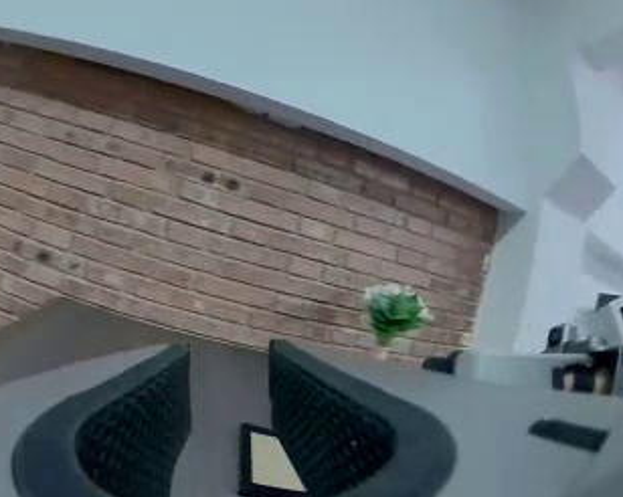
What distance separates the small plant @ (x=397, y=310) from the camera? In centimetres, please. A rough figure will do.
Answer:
About 80 centimetres
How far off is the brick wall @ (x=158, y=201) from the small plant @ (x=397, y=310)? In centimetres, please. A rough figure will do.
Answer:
About 70 centimetres
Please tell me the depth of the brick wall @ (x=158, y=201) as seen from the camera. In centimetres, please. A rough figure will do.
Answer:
About 76 centimetres
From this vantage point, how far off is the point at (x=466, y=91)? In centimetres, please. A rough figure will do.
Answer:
About 99 centimetres
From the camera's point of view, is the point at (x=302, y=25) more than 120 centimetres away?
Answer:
No
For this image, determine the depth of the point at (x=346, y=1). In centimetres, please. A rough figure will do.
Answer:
About 80 centimetres
